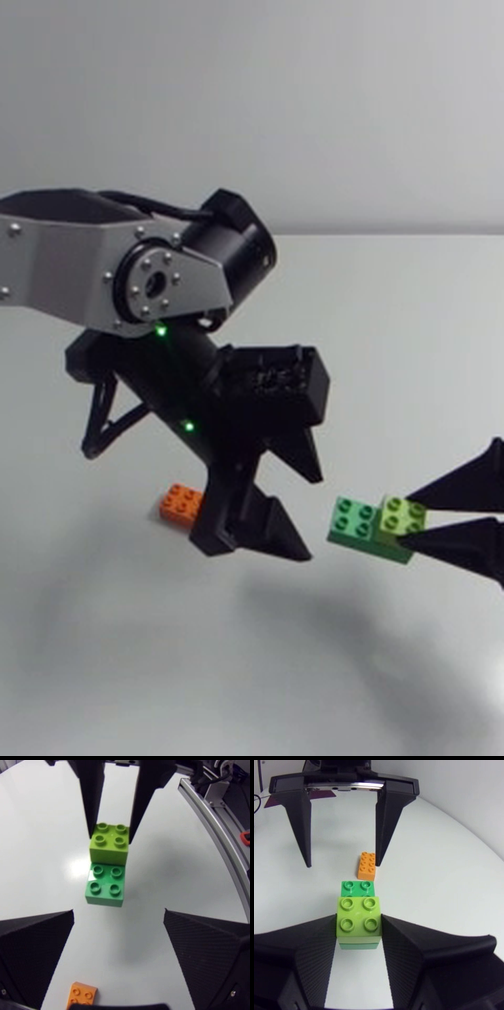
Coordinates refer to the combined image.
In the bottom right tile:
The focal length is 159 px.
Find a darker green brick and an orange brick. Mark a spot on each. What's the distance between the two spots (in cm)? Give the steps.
Darker green brick: pixel (355, 888), depth ≈ 14.7 cm
Orange brick: pixel (366, 866), depth ≈ 30.1 cm
Gap in the image plane ≈ 3.4 cm
Depth gap = 30.1 - 14.7 = 15.4 cm
Straight-line distance = √(gap in the image plane² + depth gap²) = √(3.4² + 15.4²) = 15.8 cm
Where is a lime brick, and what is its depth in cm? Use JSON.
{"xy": [360, 917], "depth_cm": 11.5}
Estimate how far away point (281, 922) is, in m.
0.219
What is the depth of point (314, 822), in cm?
46.2
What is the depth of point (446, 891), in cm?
29.8
